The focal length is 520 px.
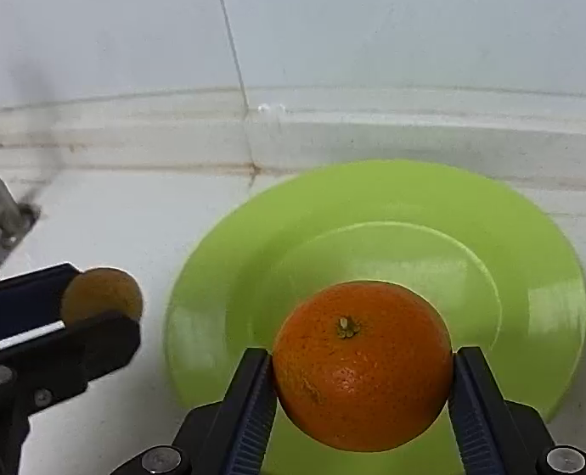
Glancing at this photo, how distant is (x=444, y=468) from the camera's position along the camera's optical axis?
0.188 meters

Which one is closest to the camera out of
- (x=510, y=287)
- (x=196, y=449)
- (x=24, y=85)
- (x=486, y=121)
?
(x=196, y=449)

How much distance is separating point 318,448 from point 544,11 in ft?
0.871

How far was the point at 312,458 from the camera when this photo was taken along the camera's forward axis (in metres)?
0.207

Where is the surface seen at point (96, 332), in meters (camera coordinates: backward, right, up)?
(-0.136, -0.055, -0.026)

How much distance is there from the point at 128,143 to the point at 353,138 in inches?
7.69

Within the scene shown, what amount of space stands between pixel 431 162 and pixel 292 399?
265 mm

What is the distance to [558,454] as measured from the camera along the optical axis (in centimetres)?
7.0

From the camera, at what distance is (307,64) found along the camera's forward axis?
0.340 metres

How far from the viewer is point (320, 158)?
371mm

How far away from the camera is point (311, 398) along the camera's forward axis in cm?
10.7

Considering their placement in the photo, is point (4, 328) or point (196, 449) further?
point (4, 328)

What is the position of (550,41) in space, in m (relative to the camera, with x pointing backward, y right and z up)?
(-0.271, 0.152, 0.118)

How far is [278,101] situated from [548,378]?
0.258m

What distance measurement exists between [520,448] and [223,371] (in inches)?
7.60

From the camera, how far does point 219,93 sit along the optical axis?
37.8cm

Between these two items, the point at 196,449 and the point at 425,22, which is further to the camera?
the point at 425,22

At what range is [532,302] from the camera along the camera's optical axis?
0.241 meters

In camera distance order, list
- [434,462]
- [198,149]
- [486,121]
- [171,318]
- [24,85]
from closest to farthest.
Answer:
[434,462] → [171,318] → [486,121] → [198,149] → [24,85]

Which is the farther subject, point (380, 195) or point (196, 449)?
point (380, 195)

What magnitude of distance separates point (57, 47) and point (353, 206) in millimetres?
288

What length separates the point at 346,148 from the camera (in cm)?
35.7

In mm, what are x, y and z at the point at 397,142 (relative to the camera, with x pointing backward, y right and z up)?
(-342, 69, 63)
